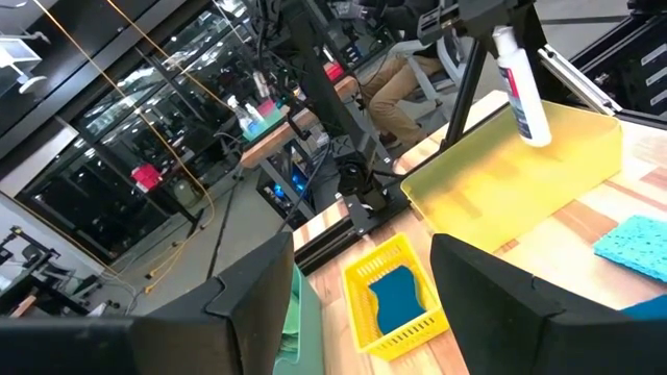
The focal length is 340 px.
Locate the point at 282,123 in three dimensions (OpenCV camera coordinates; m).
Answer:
(-0.296, -0.379, 1.900)

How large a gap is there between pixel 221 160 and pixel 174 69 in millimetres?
1303

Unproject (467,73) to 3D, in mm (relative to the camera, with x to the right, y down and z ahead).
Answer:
(224, -199, 569)

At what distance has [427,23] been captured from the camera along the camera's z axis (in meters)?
0.443

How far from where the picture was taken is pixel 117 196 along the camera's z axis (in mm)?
4704

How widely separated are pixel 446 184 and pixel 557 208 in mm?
197

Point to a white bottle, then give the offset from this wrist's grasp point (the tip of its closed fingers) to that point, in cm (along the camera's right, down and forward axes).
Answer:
(521, 84), offset (24.8, -16.6, 35.4)

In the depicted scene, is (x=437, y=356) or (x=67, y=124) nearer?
(x=437, y=356)

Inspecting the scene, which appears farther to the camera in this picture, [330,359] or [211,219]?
[211,219]

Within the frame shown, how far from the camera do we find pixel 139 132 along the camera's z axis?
4.419 meters

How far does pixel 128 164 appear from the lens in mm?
4525

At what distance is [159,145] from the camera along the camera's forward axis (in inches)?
177.61

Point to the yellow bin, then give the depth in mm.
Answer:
(542, 166), 511 mm

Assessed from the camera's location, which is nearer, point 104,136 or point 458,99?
point 458,99

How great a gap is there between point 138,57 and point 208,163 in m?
1.546

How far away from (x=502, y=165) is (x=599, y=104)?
6.44 inches

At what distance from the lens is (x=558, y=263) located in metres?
0.385

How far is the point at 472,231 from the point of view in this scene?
48.4 cm

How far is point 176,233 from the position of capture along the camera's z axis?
192.37 inches
